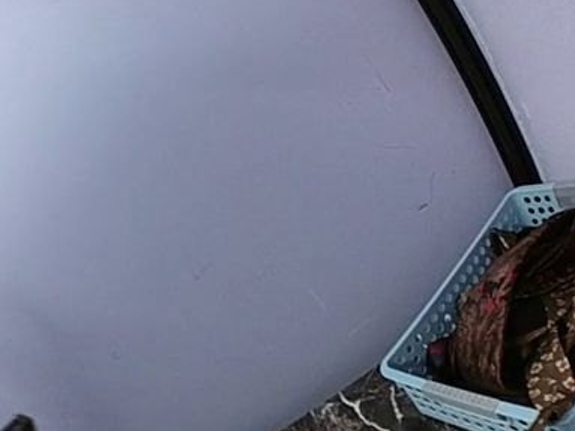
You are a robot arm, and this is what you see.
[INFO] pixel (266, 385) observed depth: 636mm
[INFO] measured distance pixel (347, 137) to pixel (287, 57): 117mm
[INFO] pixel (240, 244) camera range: 593mm
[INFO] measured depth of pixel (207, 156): 563mm
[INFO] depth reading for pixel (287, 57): 565mm
